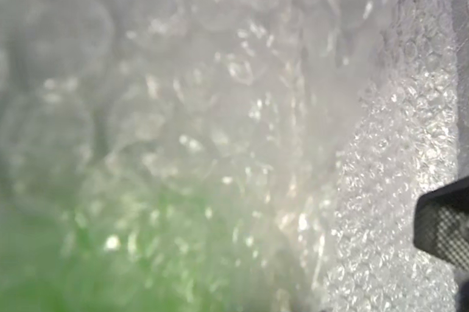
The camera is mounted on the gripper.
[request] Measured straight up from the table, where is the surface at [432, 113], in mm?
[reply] 0
